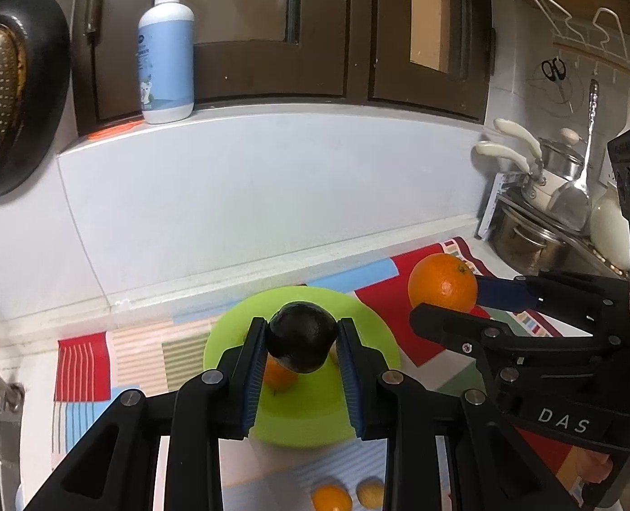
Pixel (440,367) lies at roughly 0.297 m from the camera.
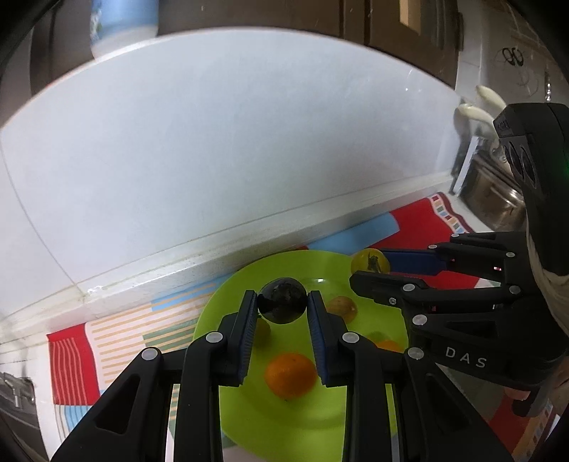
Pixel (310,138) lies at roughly 0.191 m from the camera.
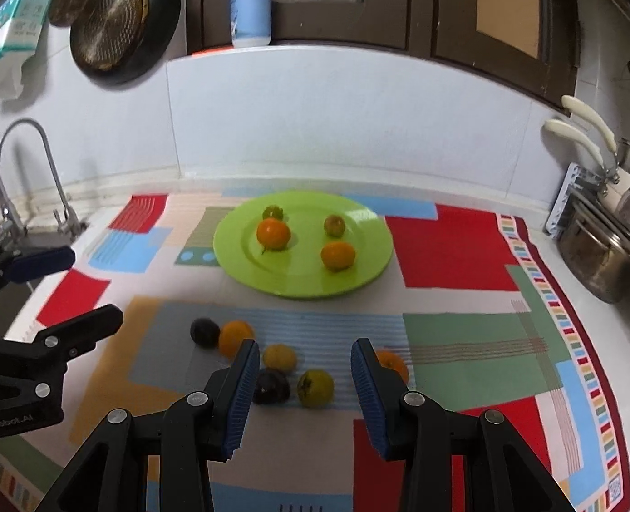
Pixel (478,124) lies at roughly 0.353 m from the camera.
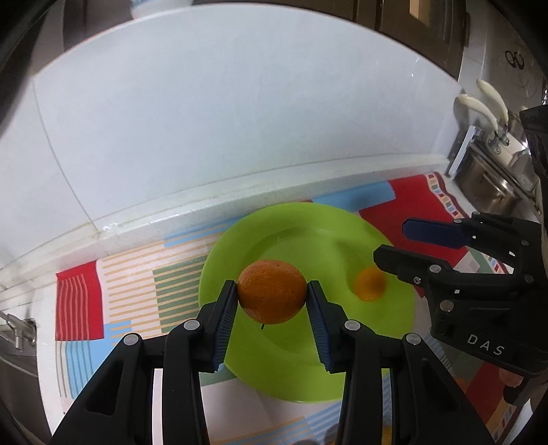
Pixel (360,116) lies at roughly 0.218 m from the camera.
